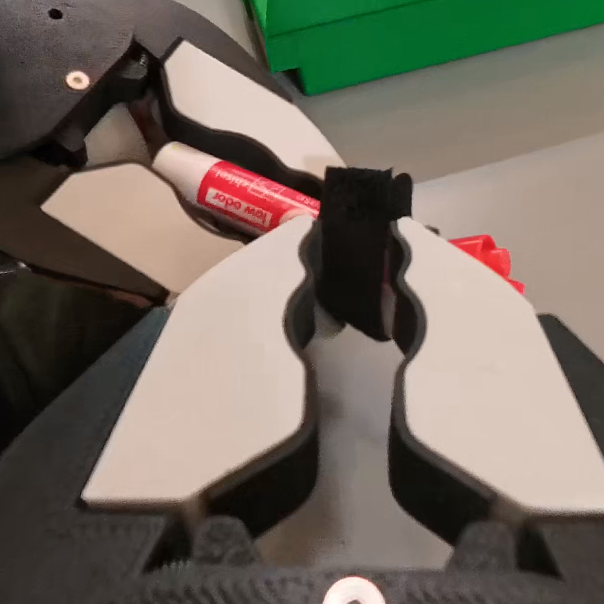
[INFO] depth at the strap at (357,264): 146 mm.
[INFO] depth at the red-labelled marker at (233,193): 157 mm.
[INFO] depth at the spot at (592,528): 62 mm.
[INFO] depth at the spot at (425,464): 72 mm.
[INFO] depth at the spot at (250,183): 157 mm.
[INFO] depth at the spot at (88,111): 157 mm.
